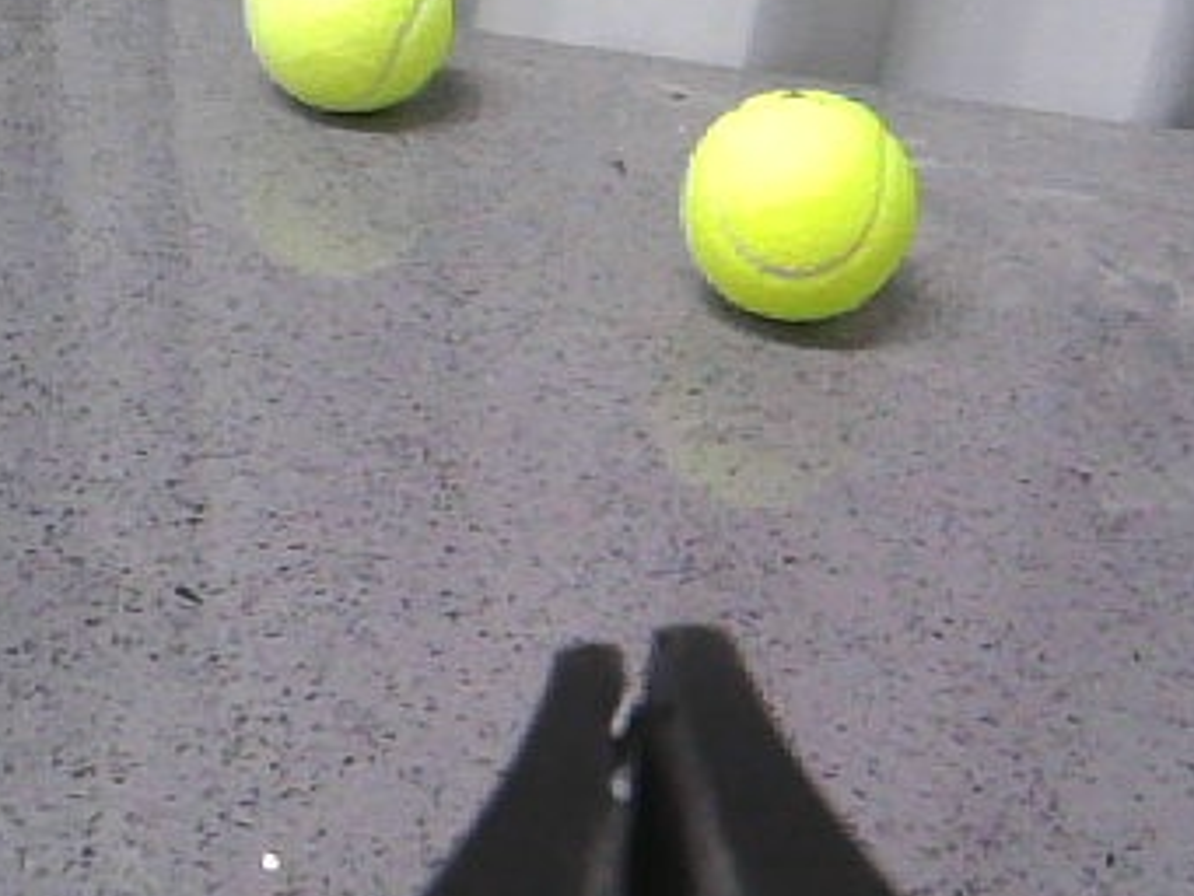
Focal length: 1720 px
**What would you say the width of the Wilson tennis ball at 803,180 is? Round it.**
7 centimeters

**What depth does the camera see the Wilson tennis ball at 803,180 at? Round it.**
47 centimeters

